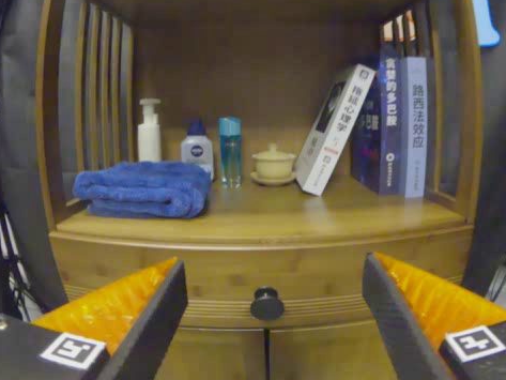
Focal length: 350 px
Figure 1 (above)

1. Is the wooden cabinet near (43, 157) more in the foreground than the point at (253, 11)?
Yes
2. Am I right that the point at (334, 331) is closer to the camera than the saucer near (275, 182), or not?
Yes
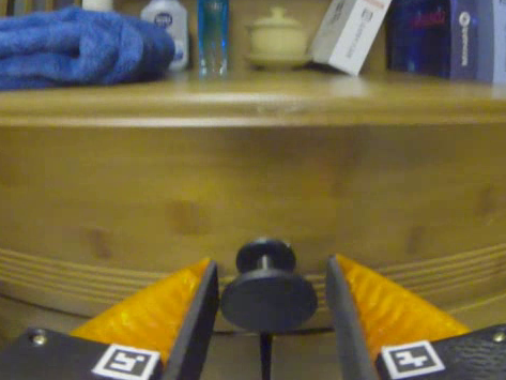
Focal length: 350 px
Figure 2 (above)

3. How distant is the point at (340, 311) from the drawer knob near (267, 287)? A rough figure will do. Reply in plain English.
~0.03 metres
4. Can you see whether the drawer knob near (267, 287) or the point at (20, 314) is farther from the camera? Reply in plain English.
The more distant is the point at (20, 314).
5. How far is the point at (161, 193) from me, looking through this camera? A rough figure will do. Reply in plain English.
About 0.15 metres.
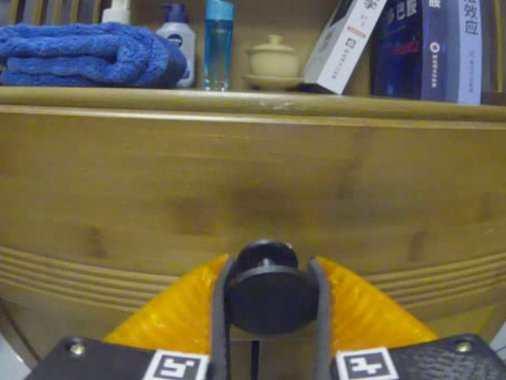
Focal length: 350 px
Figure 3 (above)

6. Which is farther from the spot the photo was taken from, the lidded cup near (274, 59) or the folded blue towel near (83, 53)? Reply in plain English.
It's the lidded cup.
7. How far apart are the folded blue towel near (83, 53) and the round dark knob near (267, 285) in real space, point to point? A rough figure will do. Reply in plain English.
About 0.24 metres, straight-line.
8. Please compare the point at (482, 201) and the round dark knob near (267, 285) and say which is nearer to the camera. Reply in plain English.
The round dark knob near (267, 285).
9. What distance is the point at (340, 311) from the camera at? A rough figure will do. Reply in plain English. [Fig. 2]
Its depth is about 0.11 metres.
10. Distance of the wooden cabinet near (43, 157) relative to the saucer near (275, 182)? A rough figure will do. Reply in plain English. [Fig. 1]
roughly 0.39 metres
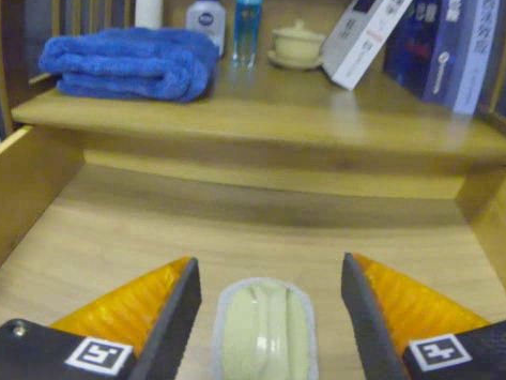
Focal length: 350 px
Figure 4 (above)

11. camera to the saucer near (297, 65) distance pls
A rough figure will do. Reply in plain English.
I'd say 0.47 metres.
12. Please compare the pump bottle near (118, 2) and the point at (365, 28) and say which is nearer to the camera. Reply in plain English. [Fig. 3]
It's the point at (365, 28).
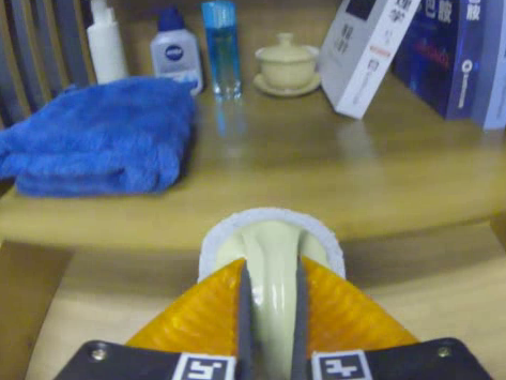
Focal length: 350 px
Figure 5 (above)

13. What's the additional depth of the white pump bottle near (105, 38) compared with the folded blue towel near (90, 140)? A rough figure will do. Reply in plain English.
0.13 metres behind.
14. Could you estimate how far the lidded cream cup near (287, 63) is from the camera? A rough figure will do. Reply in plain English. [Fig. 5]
About 0.38 metres.
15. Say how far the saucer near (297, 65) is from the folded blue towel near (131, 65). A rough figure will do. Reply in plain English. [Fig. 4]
0.26 metres or so.
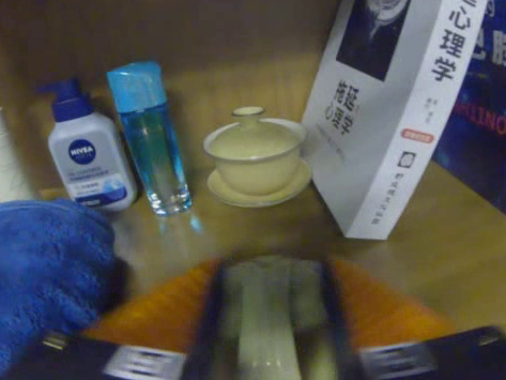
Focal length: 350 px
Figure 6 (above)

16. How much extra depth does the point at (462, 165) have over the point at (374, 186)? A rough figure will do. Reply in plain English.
Estimated 0.05 metres.
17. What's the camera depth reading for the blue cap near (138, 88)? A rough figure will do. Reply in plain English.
Approximately 0.22 metres.
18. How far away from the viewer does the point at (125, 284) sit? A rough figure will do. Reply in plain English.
0.21 metres.
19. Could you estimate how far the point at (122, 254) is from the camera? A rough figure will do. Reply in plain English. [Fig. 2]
The depth is 0.17 metres.
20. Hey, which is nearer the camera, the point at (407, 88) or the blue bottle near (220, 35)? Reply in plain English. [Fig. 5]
The blue bottle near (220, 35) is the nearer one.
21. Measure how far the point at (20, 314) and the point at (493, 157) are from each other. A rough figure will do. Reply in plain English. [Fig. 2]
They're about 0.31 metres apart.
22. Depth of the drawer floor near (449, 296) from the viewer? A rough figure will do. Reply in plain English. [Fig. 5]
I'd say 0.30 metres.
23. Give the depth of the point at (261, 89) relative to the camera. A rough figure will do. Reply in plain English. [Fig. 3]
0.44 metres.
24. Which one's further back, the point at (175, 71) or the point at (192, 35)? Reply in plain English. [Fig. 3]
The point at (192, 35) is further.
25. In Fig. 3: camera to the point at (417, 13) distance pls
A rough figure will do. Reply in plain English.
Close to 0.34 metres.
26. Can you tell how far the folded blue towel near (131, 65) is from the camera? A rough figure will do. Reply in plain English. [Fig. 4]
0.29 metres from the camera.
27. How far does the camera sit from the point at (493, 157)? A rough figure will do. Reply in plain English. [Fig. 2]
About 0.15 metres.
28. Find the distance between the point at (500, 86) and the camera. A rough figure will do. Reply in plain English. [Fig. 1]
Its depth is about 0.74 metres.
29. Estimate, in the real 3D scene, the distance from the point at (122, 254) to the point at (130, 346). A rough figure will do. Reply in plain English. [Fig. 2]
Approximately 0.08 metres.
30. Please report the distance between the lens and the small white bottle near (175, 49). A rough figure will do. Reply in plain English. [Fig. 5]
0.40 metres or so.
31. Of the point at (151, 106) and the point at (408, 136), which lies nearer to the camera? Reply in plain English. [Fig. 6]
The point at (408, 136) is in front.
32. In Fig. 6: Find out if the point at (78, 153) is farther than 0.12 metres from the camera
Yes
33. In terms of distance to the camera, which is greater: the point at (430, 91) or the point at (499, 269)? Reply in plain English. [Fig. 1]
It's the point at (499, 269).
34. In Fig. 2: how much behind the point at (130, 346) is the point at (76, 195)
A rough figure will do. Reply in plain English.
0.07 metres behind.
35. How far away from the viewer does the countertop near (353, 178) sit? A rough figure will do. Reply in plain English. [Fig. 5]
It's about 0.28 metres away.
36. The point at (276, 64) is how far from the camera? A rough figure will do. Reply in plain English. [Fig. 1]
0.68 metres.
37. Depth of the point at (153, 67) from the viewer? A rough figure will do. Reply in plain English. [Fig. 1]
About 0.67 metres from the camera.
